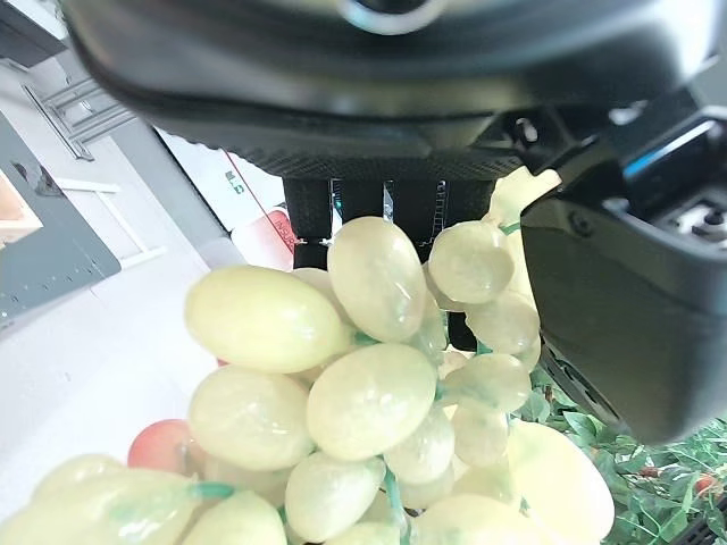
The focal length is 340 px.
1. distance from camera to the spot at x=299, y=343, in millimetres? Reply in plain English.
Maybe 75 millimeters.
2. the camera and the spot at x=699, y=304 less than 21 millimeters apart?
no
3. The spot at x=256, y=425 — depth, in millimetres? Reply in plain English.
Maybe 74 millimeters.
